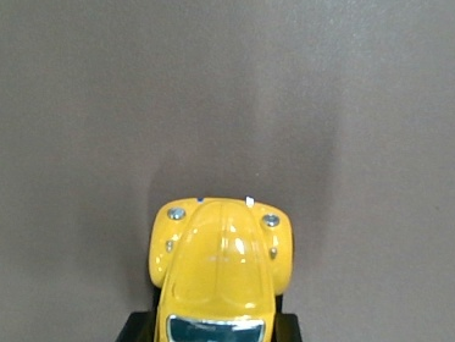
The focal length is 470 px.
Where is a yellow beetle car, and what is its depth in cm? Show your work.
Position in the image: (221, 252)
Edges: (155, 326), (272, 331)
Apparent size = sqrt((272 - 155)^2 + (331 - 326)^2) = 117 px
True size ≈ 3.4 cm
Distance = focal length * true size / apparent size = 470 * 3.4 / 117 = 13.7 cm
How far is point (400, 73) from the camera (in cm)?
17.3
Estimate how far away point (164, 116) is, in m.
0.171
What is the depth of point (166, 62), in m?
0.169
